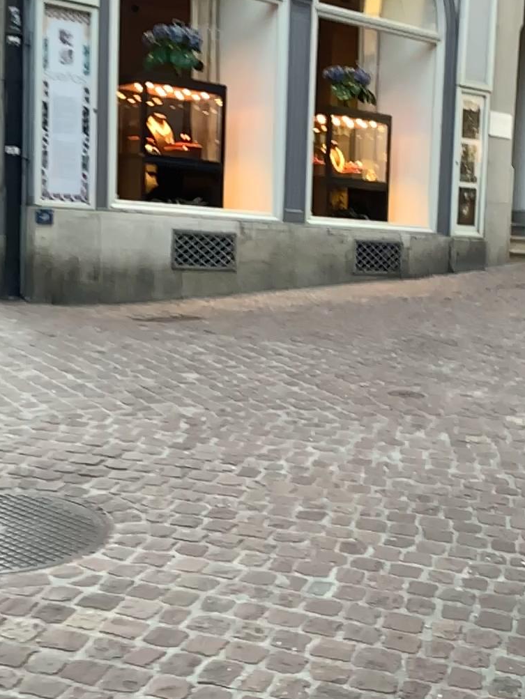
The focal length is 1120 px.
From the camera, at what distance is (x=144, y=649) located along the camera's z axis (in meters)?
2.72

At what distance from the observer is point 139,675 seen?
8.51ft

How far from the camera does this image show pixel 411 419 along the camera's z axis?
494 cm

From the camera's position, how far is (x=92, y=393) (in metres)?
5.01

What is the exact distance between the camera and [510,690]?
2.61m

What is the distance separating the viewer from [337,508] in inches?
149

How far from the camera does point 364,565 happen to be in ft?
10.9

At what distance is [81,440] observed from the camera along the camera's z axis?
436 cm

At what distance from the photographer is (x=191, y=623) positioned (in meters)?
2.88
